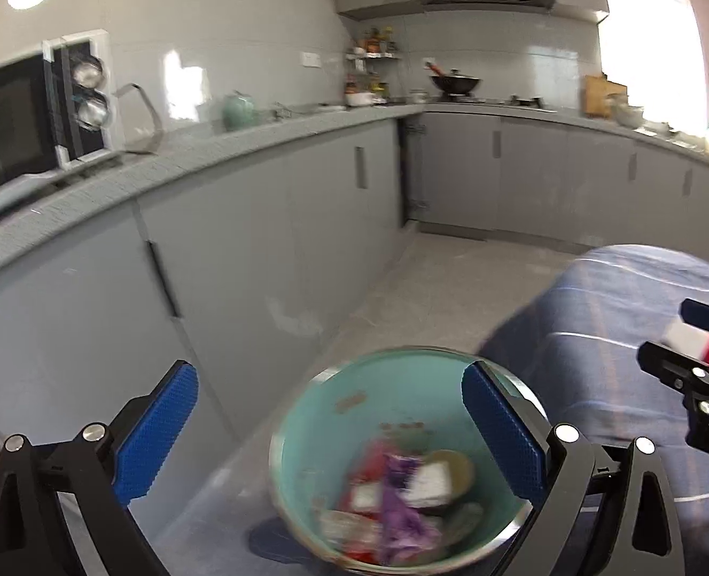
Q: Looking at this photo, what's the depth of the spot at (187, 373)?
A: Approximately 98 millimeters.
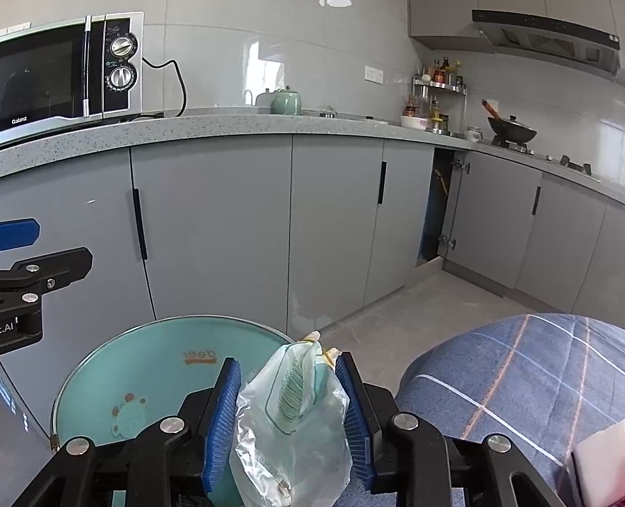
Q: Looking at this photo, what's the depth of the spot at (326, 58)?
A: Approximately 1421 millimeters.
